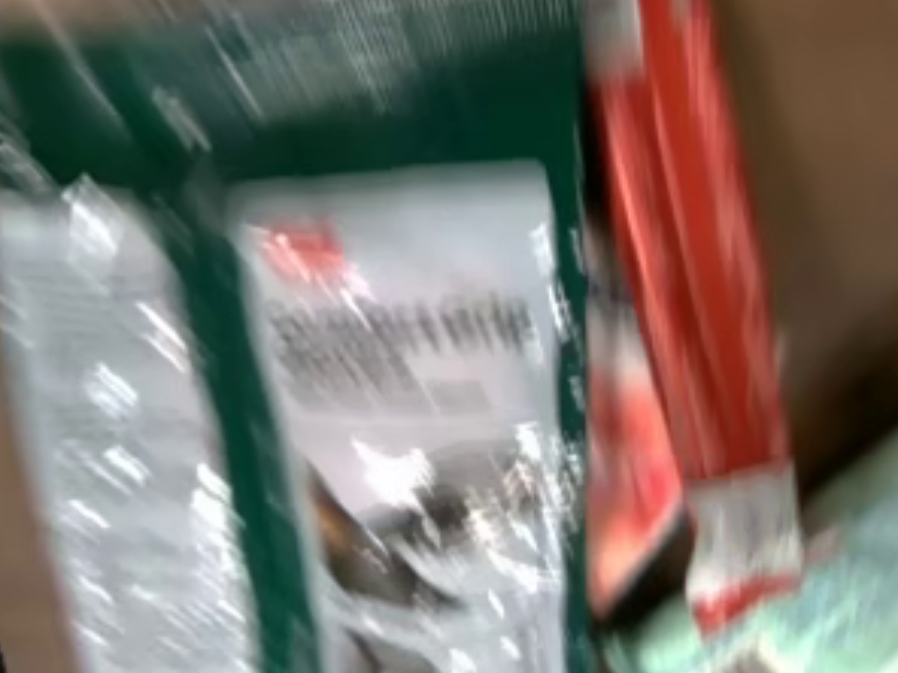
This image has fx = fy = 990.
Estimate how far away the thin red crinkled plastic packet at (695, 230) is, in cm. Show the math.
Actual size ≈ 2.7 cm
Edge pixels: (617, 248), (750, 218)
Apparent size = √((750 − 617)² + (248 − 218)²) = 136 px
Distance = focal length × actual size ÷ apparent size = 990 × 2.7 ÷ 136 = 19.7 cm
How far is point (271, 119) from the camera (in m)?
0.189
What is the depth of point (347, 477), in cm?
20.3
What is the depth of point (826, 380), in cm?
22.4
